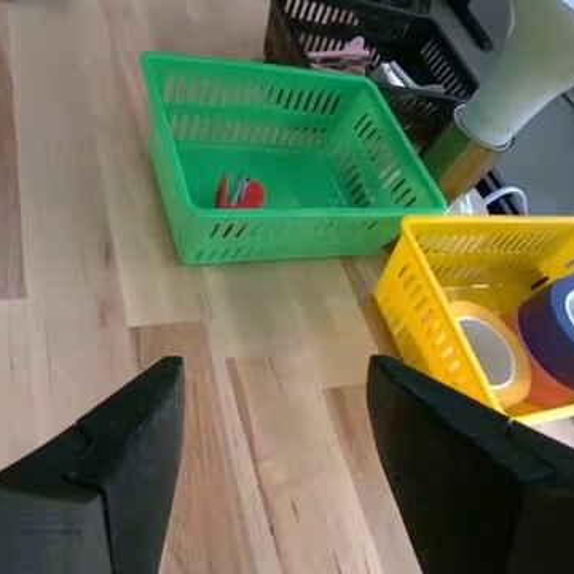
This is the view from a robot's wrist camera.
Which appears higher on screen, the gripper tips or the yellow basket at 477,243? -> In the picture, the yellow basket at 477,243 appears higher than the gripper tips.
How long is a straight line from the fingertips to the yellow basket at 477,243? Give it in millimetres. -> Measured from the fingertips, the yellow basket at 477,243 is 233 millimeters away.
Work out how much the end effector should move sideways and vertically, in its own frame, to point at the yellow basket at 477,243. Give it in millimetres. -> The alignment correction needed for the yellow basket at 477,243 in gripper coordinates is 128 millimeters right and 25 millimeters down.
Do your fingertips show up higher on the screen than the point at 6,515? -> Yes.
